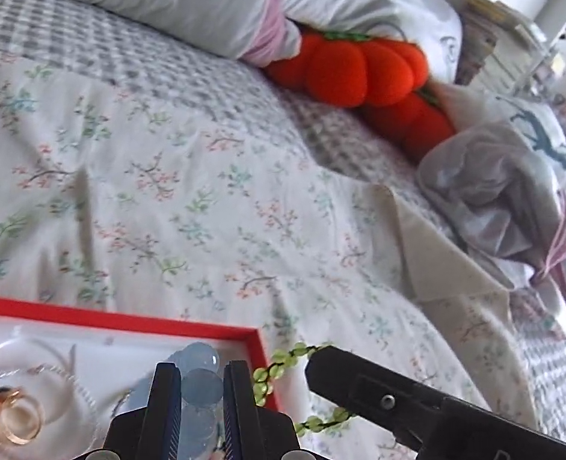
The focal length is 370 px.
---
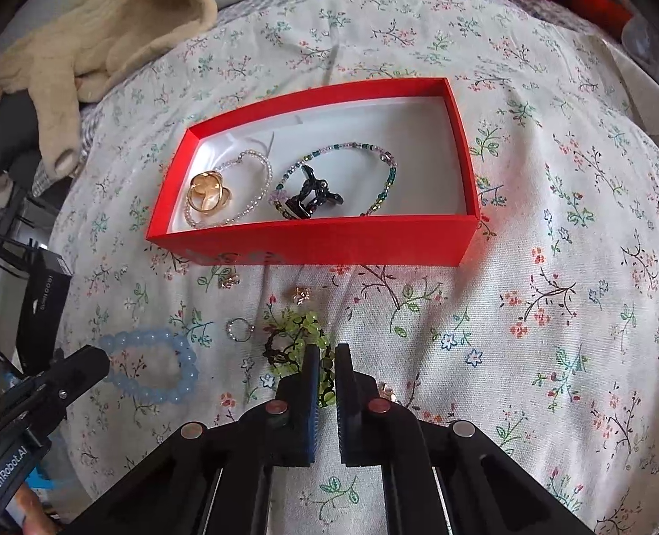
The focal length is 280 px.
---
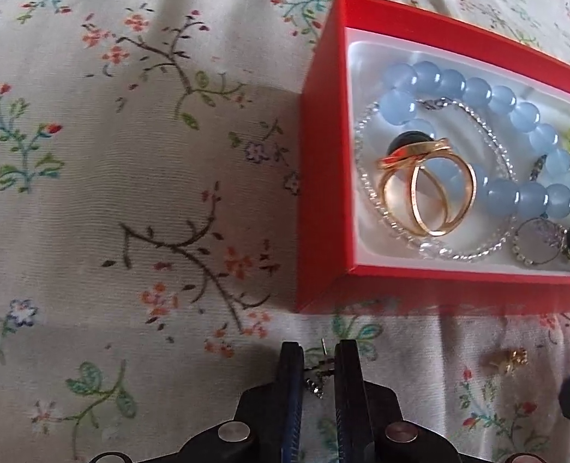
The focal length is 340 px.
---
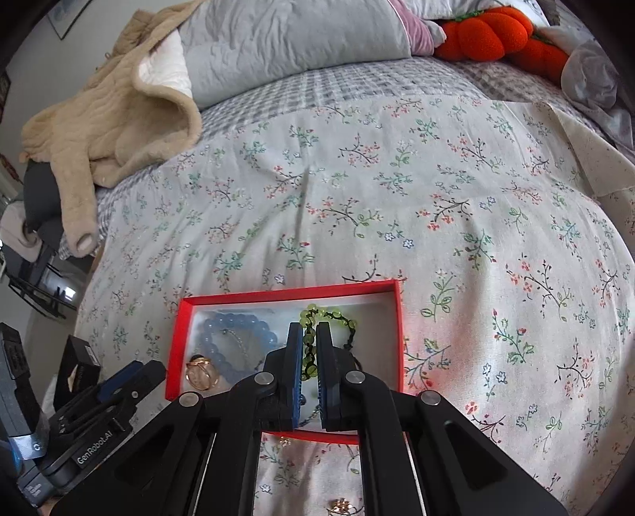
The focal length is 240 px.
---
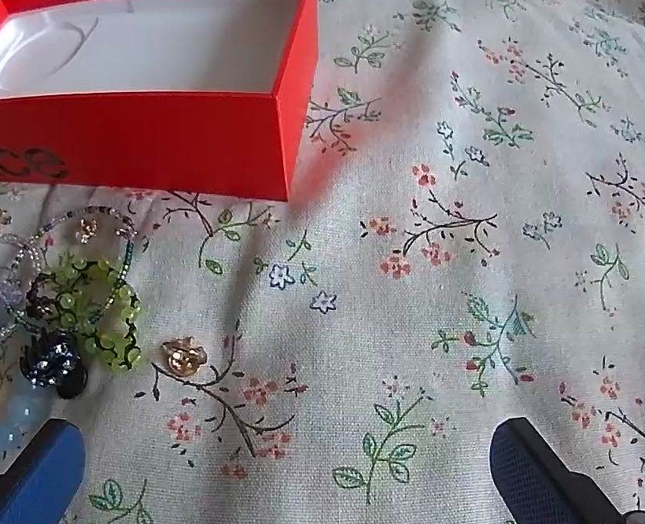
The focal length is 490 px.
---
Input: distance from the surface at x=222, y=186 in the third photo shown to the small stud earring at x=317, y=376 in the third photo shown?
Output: Roughly 7.0cm.
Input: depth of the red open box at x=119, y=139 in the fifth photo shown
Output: Roughly 16.9cm.
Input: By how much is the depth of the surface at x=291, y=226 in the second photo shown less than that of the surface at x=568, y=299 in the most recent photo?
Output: 6.6cm.
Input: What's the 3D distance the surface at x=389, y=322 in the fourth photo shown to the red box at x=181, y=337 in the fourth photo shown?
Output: Roughly 17.0cm.
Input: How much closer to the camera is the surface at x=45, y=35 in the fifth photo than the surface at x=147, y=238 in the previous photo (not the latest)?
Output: 17.4cm.
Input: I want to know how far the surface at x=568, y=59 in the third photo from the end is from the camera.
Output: Roughly 22.5cm.
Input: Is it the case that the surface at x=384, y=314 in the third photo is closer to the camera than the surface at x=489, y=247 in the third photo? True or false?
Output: False.
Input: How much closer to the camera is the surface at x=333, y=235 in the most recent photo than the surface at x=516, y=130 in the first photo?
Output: 54.6cm.
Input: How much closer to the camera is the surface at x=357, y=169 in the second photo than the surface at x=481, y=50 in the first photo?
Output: 105.1cm.
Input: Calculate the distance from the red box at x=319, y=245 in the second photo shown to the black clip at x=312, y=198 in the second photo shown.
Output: Roughly 2.3cm.
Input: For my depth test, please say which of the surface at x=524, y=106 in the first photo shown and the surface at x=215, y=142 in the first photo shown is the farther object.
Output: The surface at x=524, y=106 in the first photo shown.
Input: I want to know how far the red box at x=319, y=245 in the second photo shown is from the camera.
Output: Roughly 13.5cm.
